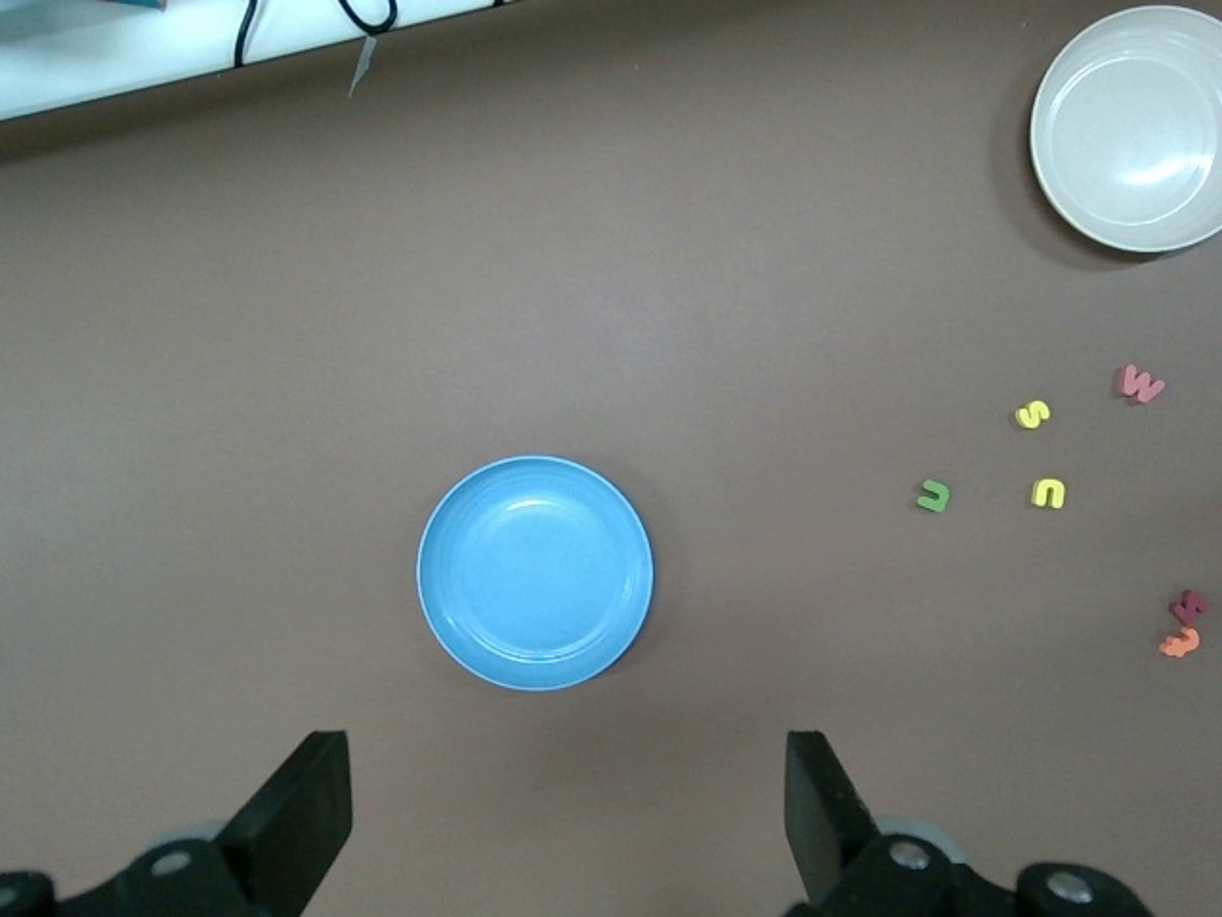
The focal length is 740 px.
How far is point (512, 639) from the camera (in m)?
0.635
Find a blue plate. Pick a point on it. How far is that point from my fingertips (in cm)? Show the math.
Where the fingertips would meet: pixel (570, 746), depth ≈ 16.4 cm
Blue plate: pixel (537, 562), depth ≈ 63.4 cm
Forward = object depth - fingertip depth = 63.4 - 16.4 = 47.0 cm
Right of the fingertips ≈ -5.8 cm
Down from the fingertips ≈ 1.9 cm
Straight-line distance = √(forward² + right² + down²) = √(47.0² + (-5.8)² + 1.9²) = 47.4 cm
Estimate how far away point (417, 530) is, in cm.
64.2
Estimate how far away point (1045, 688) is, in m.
0.638
